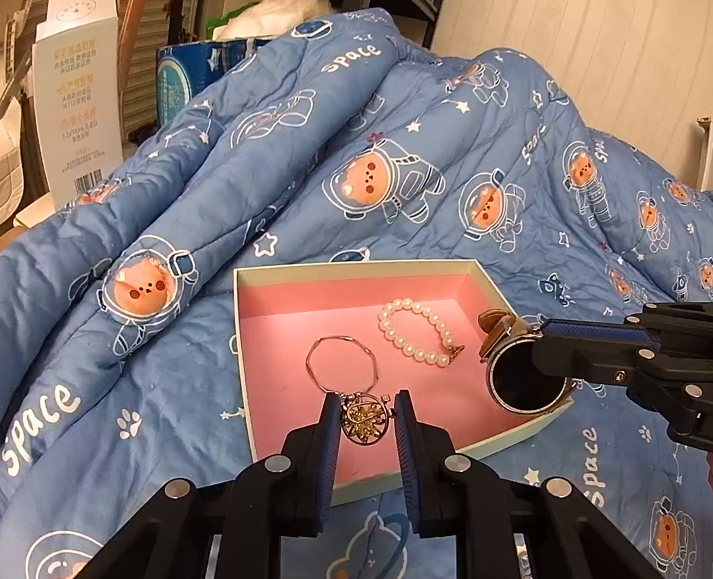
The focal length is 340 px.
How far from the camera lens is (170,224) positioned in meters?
0.206

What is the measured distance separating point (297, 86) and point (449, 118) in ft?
0.497

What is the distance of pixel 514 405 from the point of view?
13.7 centimetres

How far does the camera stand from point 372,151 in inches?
11.12

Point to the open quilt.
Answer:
[71, 296]

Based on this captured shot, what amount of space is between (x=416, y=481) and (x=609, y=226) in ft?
1.755

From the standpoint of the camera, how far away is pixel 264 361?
22.2 centimetres

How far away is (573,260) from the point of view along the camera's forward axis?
0.397 meters

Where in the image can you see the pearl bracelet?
[418, 332]

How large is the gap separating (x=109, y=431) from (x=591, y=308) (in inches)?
19.72

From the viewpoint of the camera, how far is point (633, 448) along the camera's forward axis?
204 millimetres

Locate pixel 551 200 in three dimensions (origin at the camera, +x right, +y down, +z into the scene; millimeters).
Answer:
(267, -128, 395)

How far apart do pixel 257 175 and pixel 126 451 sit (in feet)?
0.687

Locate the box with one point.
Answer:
(246, 329)

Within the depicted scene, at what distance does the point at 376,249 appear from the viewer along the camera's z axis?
1.052ft

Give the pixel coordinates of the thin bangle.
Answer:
(341,365)

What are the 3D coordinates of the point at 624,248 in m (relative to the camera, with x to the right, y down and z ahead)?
(0.448, -0.079, 0.426)

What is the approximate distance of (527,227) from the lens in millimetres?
374

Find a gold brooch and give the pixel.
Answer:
(364, 420)

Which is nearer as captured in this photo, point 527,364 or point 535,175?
point 527,364

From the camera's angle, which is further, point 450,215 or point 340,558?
point 450,215

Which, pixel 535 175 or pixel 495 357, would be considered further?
pixel 535 175
